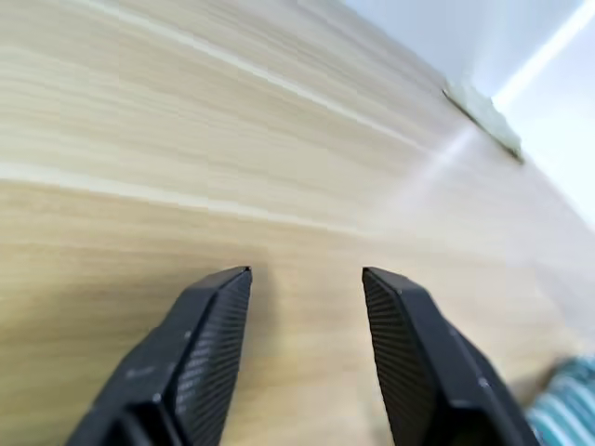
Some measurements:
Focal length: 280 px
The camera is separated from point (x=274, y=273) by 12.5 cm.
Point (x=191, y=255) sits 11.1 cm from the camera.
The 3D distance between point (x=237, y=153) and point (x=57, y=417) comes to 12.6 cm.
